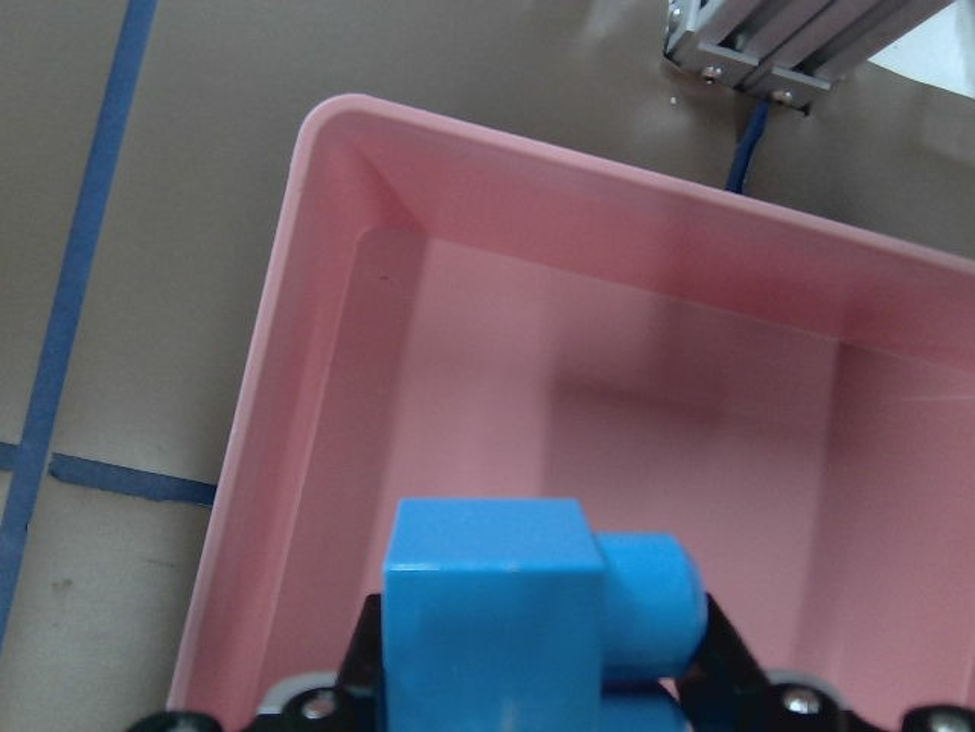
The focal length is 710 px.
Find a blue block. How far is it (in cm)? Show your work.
Position in the image: (492, 603)
Opposite edges: (384, 615), (602, 615)
Apparent size = 602 - 384 = 218 px
Real size: about 3.6 cm
Distance from the camera = focal length * real size / apparent size = 710 * 3.6 / 218 = 11.7 cm
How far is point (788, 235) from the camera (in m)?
0.203
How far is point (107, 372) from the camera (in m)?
0.269
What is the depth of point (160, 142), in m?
0.272
